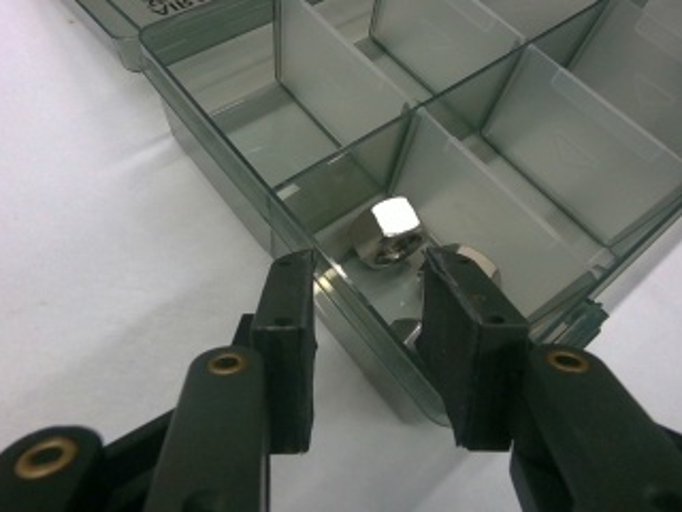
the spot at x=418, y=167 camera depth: 139 millimeters
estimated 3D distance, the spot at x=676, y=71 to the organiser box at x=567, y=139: 49 millimeters
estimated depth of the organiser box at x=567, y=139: 151 millimeters
